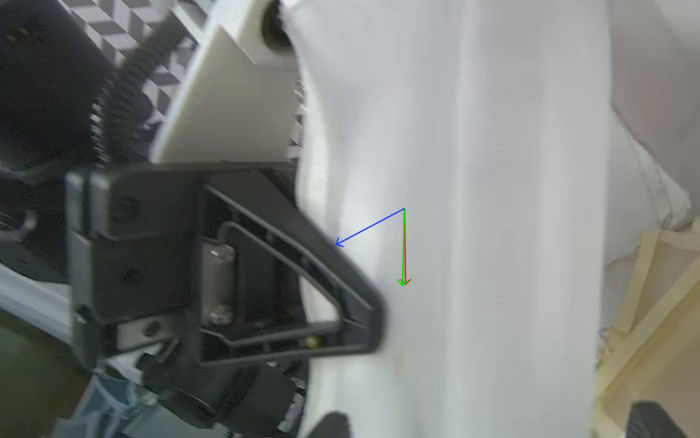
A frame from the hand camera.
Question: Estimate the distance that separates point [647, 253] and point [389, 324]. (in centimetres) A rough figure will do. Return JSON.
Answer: {"result_cm": 25}

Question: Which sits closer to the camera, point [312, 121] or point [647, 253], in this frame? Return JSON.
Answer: {"result": "point [312, 121]"}

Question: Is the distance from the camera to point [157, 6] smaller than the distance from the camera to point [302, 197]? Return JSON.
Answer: {"result": false}

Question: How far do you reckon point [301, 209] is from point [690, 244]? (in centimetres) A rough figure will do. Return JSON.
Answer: {"result_cm": 26}

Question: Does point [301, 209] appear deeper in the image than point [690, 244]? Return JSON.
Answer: {"result": false}

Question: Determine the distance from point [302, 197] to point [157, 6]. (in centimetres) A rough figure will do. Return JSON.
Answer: {"result_cm": 58}

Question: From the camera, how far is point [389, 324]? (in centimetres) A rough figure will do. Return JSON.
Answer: {"result_cm": 13}

